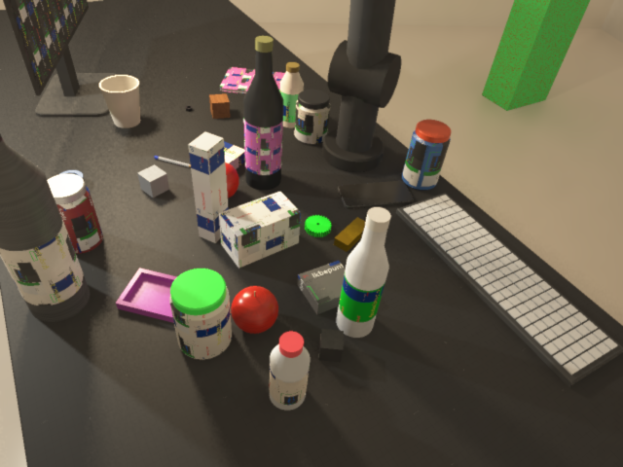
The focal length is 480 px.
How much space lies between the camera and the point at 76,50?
141.5 cm

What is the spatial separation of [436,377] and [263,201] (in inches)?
16.13

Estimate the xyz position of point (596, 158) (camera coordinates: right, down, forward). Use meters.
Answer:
(1.521, -0.403, 2.546)

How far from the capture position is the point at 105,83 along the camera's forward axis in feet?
3.608

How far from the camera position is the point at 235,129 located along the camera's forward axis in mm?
1162

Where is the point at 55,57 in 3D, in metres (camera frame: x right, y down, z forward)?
(-0.564, -0.388, 1.052)

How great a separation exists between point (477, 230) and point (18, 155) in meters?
0.776

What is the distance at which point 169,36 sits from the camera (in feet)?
5.044

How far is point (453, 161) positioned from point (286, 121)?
1.468 m

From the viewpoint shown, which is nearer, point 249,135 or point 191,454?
point 191,454

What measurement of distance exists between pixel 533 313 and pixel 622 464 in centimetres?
23.9

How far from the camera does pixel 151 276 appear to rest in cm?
79.8

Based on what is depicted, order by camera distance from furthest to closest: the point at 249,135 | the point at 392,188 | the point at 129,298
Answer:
the point at 392,188 > the point at 249,135 > the point at 129,298

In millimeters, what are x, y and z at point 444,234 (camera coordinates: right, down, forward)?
(255, 3, 914)

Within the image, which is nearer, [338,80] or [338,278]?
[338,278]

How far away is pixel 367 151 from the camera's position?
1.073 meters

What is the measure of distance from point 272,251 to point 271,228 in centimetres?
5.9

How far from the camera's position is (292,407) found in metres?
0.651

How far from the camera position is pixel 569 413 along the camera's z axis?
2.236 feet

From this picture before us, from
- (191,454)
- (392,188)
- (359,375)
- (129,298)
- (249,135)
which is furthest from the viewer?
(392,188)

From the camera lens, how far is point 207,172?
767 millimetres

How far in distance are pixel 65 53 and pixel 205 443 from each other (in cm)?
99.0

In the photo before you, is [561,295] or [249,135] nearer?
[561,295]
